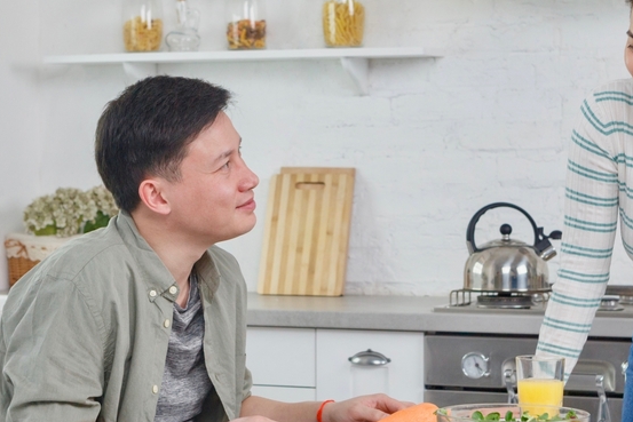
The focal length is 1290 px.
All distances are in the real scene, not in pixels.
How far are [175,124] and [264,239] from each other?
2.02 m

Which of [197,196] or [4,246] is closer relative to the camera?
[197,196]

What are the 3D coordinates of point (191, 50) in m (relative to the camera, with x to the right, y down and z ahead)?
(-0.39, -0.51, 4.11)

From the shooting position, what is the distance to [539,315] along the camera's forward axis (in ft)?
10.5

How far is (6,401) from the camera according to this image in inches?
76.2

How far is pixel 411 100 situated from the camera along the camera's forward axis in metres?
3.99

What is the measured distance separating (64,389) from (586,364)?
1676 mm

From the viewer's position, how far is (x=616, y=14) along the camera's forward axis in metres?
3.76

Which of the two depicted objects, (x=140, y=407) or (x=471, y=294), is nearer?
(x=140, y=407)

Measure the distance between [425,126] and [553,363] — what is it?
2271 mm

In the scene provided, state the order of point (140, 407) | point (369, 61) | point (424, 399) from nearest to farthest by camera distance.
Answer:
point (140, 407)
point (424, 399)
point (369, 61)

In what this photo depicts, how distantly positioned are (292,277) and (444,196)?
20.9 inches

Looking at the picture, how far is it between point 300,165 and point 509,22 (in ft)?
2.63

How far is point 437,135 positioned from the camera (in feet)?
13.0

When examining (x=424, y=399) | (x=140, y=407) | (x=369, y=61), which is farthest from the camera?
(x=369, y=61)

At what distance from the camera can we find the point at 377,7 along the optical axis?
4.02 metres

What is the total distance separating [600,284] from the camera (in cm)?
219

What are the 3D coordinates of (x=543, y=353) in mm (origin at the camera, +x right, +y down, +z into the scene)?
(388, 245, 2203)

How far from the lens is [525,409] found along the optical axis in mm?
1679

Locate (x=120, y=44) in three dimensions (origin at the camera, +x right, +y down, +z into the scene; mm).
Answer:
(-653, -559, 4349)

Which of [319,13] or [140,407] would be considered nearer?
[140,407]

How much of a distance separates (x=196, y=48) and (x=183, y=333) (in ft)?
7.10

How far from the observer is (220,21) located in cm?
421
